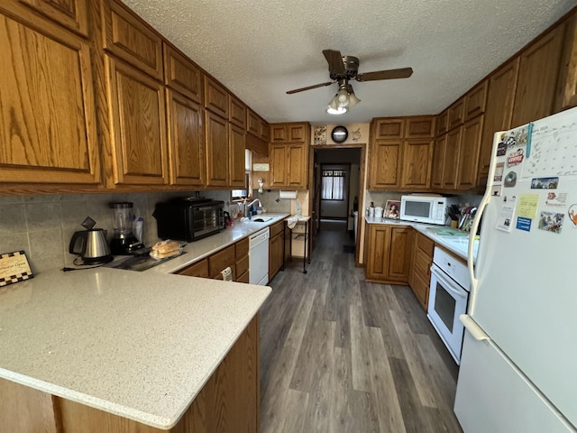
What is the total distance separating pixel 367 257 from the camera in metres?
3.29

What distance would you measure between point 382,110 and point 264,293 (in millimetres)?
2955

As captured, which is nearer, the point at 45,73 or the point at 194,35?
the point at 45,73

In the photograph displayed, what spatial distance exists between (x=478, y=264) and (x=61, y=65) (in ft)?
7.33

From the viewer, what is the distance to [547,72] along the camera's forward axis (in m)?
1.40

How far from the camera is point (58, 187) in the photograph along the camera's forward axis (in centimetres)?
102

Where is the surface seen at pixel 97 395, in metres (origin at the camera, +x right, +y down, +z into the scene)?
(-0.45, 0.42, 0.53)

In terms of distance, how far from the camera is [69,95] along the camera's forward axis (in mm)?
1047

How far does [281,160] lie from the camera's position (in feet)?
12.3

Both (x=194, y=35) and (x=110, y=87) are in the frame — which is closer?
(x=110, y=87)

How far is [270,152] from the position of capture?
3.77 metres

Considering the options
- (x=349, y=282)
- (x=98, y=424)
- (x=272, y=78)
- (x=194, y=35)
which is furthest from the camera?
(x=349, y=282)

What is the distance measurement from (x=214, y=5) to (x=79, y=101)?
0.88 m

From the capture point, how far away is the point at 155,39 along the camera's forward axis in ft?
4.90

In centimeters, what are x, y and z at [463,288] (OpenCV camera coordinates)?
(130, 53, 167)

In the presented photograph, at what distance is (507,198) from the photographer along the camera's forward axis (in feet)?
3.35

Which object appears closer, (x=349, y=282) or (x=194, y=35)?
(x=194, y=35)

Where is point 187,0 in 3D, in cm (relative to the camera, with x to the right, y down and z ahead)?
(-55, -118, 123)

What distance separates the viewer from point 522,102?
1613 millimetres

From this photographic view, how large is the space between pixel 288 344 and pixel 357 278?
1.80m

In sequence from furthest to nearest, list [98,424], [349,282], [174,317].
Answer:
[349,282] → [174,317] → [98,424]

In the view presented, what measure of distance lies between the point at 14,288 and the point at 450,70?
10.5 ft

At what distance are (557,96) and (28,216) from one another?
119 inches
